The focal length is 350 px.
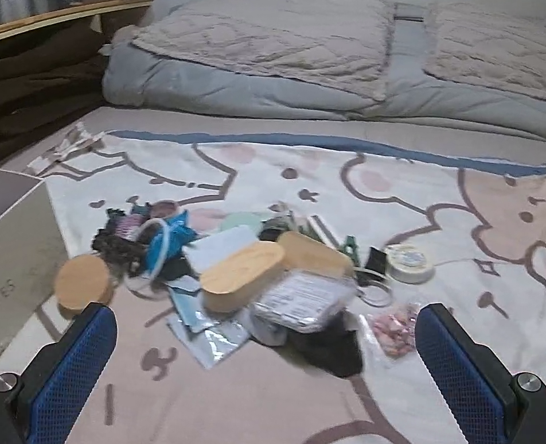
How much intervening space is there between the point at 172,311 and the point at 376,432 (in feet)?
0.701

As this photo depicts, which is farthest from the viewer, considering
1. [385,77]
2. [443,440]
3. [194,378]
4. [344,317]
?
[385,77]

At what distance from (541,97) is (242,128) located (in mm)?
751

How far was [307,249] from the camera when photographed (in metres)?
0.343

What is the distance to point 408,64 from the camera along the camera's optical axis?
804mm

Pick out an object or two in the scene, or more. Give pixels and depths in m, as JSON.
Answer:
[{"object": "round wooden lid", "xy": [84, 278], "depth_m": 0.329}, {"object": "oval wooden lid", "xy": [245, 275], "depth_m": 0.312}, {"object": "blanket", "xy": [379, 413], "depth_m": 0.226}]

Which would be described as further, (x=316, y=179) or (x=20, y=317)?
(x=316, y=179)

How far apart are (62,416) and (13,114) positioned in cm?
80.5

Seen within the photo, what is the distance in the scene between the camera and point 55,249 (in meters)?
0.340

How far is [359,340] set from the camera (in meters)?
0.288

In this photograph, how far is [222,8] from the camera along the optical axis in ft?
2.915

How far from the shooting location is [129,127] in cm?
78.2

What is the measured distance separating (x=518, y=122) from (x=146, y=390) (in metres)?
0.893

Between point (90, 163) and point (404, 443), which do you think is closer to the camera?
point (404, 443)

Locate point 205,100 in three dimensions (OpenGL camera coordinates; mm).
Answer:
(-165, 297, -822)

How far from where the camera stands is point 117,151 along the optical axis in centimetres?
62.5

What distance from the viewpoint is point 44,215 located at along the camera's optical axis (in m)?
0.313

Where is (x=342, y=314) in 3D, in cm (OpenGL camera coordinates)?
(5.8, -7.7, -28.6)
